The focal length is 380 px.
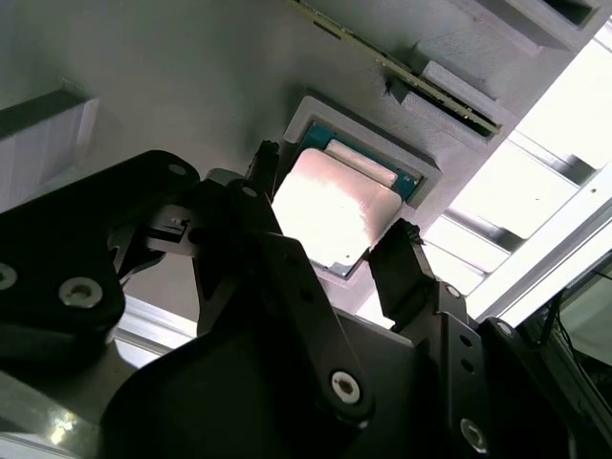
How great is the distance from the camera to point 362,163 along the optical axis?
13.7cm

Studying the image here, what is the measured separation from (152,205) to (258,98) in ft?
0.222

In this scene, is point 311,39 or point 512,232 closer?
point 311,39

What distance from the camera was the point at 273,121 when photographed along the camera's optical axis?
0.143m

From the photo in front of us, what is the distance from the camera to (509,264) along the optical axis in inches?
7.15

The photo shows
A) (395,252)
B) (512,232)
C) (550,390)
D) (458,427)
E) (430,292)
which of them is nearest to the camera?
(458,427)

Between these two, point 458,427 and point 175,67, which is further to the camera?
point 175,67

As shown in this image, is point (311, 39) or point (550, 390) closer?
point (550, 390)

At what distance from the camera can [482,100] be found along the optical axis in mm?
114

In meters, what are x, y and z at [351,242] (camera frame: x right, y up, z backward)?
(0.019, -0.006, -0.151)

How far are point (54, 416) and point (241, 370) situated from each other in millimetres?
28

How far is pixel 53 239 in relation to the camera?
6.8 centimetres

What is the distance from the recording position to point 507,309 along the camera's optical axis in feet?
0.644

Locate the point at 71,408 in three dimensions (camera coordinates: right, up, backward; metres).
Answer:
(-0.034, -0.026, -0.054)

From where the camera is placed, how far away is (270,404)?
0.063 m

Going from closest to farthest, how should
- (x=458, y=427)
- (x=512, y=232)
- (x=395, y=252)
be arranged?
(x=458, y=427) < (x=395, y=252) < (x=512, y=232)

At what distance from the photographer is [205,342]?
68 mm

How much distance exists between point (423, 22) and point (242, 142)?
0.076 m

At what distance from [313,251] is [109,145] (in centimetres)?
9.2

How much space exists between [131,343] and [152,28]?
0.175m

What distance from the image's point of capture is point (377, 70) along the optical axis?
0.132m

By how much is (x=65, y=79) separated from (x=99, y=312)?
11.8 cm

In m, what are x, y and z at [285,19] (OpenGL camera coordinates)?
(-0.006, 0.069, -0.125)
